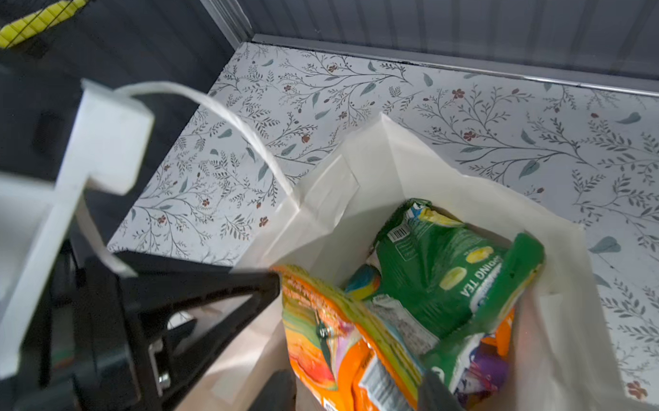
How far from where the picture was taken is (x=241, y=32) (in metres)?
0.75

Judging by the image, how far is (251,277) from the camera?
17.9cm

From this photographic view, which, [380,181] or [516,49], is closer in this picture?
[380,181]

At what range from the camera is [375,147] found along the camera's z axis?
208mm

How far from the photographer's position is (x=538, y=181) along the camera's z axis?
0.39m

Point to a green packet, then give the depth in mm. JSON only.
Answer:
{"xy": [438, 282], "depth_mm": 212}

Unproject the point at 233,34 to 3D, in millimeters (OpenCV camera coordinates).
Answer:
(-213, -361, 745)

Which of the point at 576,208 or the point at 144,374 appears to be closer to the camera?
the point at 144,374

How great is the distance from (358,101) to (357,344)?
1.508 ft

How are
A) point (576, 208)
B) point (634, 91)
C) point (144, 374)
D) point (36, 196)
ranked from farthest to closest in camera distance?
point (634, 91) > point (576, 208) > point (144, 374) > point (36, 196)

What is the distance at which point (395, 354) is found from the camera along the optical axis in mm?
149

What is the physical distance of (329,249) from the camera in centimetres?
23.0

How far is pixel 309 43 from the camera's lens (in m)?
0.66

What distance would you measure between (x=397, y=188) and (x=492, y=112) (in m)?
0.29

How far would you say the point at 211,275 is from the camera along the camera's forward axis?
0.17m

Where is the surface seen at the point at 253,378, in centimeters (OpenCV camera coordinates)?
(-4.6, 10.0, 20.4)

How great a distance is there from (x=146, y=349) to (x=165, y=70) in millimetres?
659

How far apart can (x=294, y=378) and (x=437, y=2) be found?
0.51 meters

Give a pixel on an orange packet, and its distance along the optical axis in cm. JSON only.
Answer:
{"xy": [334, 322], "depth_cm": 16.2}
